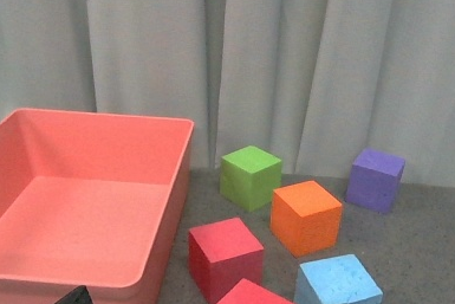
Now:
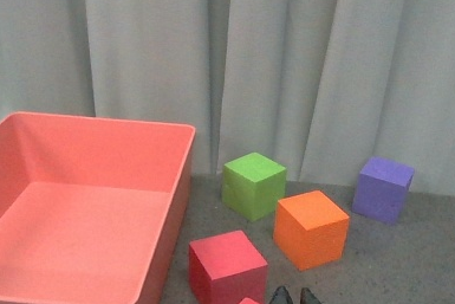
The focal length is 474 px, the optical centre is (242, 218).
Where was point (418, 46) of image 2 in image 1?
[408, 41]
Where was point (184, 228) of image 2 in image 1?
[184, 219]
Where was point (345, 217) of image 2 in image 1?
[339, 205]
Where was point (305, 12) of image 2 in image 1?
[298, 9]
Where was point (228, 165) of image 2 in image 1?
[226, 157]
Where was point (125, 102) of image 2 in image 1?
[126, 98]
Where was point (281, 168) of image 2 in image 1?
[277, 160]
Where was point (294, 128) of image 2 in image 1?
[290, 122]
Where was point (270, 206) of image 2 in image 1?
[266, 197]
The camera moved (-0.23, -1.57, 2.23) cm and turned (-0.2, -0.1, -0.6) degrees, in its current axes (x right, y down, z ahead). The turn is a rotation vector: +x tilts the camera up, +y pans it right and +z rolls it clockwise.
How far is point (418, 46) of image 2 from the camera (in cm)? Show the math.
Same point in image 1: (408, 41)
Lens distortion: small
Corrected for the turn = (408, 41) rotated by (0.2, 0.1, 0.6) degrees = (411, 41)
Shift in x = 411 − 418 = -7 px, too small to triangulate
Depth by eye ≈ 60.6 cm
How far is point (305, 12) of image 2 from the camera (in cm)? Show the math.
Same point in image 1: (298, 9)
Lens distortion: small
Corrected for the turn = (298, 9) rotated by (0.2, 0.1, 0.6) degrees = (301, 8)
Shift in x = 301 − 305 = -4 px, too small to triangulate
Depth by eye ≈ 60.7 cm
